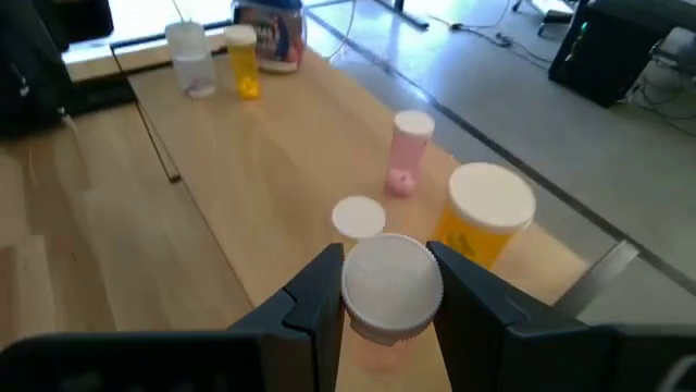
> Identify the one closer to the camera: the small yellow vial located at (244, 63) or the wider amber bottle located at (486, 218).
The wider amber bottle.
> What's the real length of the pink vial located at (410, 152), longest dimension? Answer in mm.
64 mm.
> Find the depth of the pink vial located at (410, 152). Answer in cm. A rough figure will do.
23 cm.
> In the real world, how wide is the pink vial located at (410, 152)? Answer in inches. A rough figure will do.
1 in.
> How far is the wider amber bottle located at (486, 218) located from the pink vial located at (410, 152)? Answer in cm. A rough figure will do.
8 cm.
